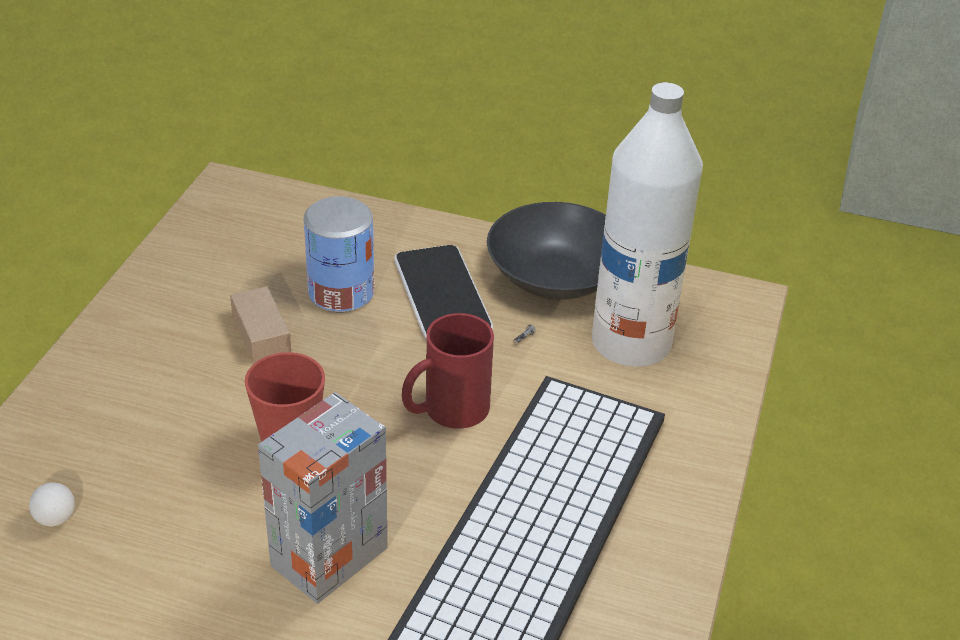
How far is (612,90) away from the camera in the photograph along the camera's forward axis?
3596 millimetres

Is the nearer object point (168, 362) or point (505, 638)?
point (505, 638)

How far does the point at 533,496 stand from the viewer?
1252 mm

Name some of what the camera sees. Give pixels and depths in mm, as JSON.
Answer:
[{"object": "keyboard", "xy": [535, 521], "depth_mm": 1232}, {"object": "cup", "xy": [283, 387], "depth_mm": 1302}]

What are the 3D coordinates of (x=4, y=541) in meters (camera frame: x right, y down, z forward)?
(-0.432, 0.201, 1.210)

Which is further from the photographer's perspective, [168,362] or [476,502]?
[168,362]

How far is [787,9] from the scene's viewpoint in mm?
3991

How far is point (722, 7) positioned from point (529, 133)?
3.095 ft

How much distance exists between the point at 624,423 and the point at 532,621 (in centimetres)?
26.3

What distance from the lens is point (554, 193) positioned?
3.218 metres

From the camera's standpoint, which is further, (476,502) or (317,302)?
(317,302)

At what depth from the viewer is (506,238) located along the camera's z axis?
1.542m

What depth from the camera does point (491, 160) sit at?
3317 mm

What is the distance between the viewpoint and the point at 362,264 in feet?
4.713

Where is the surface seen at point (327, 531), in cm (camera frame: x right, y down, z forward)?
(-12.9, 17.8, 112.4)

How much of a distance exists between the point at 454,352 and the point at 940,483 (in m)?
1.506

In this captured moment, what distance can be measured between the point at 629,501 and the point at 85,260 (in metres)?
1.991

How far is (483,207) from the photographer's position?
3163mm
